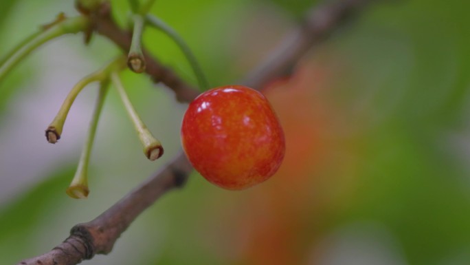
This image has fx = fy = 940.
How wide is the red cherry at pixel (x=232, y=136), so I know how far to open the claw? Roughly is fine.
=> 2 cm
how big is the green stem at pixel (x=84, y=161) lengthwise
Roughly is fine.
=> 2 cm
Estimate, in the real 3D scene, the distance from the red cherry at pixel (x=232, y=136) to the green stem at pixel (x=84, y=161). Roughly is fine.
=> 3 cm
